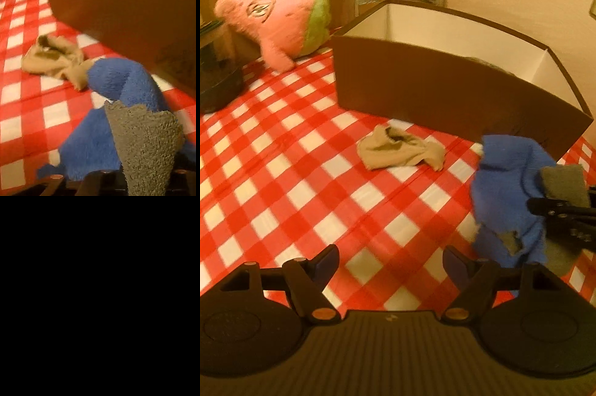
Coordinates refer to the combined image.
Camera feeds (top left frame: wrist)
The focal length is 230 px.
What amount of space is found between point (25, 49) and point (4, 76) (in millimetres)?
51

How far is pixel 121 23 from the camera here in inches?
8.90

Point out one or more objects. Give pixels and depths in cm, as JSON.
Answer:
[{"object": "blue cloth", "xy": [91, 142], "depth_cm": 16.7}]

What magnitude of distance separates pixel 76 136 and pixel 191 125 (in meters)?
0.104

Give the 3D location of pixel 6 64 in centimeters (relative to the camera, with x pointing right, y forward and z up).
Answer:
(-12.9, 30.7, 4.7)

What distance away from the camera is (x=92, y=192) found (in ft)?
0.255

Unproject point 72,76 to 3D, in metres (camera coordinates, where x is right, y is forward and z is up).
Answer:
(-0.027, 0.242, 0.023)

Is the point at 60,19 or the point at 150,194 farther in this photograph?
the point at 60,19

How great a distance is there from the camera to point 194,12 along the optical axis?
14.7 cm

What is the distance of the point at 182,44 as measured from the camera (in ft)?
0.589

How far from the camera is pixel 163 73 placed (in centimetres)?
22.8

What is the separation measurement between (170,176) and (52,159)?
139mm

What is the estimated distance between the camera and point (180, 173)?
0.089 metres

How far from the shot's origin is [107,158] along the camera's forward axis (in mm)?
157

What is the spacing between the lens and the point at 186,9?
0.152 metres

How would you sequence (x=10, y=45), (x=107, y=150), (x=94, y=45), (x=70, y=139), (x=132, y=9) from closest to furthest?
(x=107, y=150), (x=70, y=139), (x=132, y=9), (x=94, y=45), (x=10, y=45)

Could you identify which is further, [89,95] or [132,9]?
[89,95]

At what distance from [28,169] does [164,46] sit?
6.59 inches
